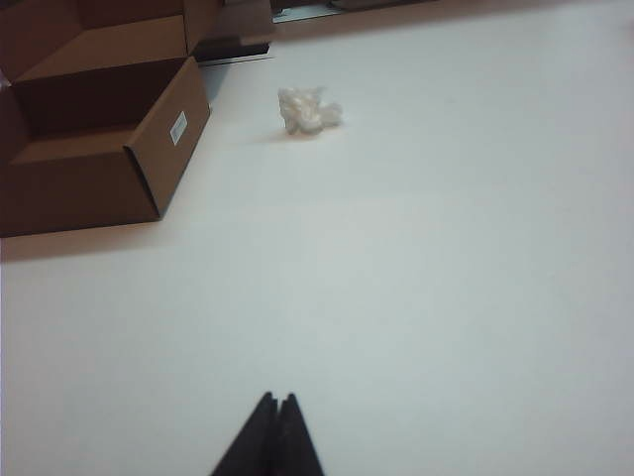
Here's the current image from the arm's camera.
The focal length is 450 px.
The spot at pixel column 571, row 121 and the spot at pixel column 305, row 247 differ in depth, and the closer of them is the spot at pixel column 305, row 247.
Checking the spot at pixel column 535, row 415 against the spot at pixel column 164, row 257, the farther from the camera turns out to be the spot at pixel column 164, row 257.
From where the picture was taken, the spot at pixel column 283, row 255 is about 29.4 centimetres away.
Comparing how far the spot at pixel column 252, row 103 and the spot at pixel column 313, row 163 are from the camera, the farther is the spot at pixel column 252, row 103.
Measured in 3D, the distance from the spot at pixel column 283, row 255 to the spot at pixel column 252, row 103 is 25.3 centimetres.
